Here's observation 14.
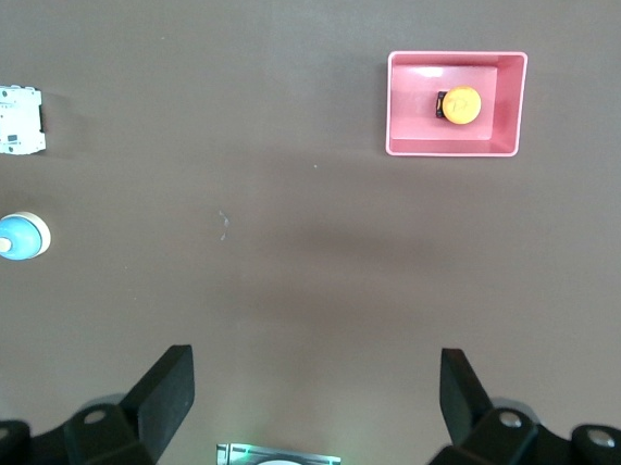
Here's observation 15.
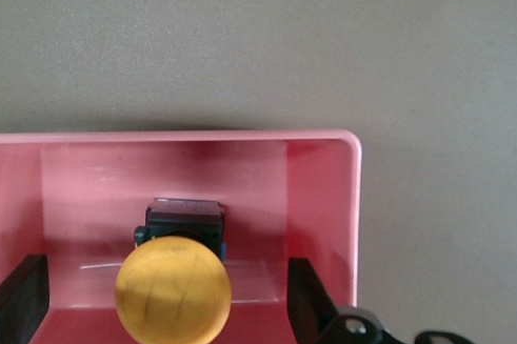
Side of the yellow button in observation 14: right.
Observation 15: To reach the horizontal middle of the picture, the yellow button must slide right.
